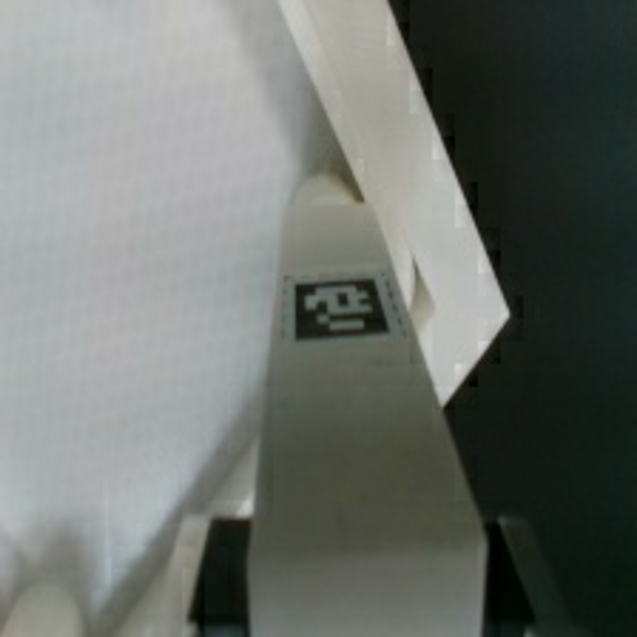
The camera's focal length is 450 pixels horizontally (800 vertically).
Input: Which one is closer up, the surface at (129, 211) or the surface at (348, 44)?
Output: The surface at (348, 44) is closest.
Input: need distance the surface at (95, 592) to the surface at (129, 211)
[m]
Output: The distance is about 0.104 metres.
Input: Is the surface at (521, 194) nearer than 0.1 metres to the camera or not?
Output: no
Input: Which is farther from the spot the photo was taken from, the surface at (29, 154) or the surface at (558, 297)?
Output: The surface at (558, 297).
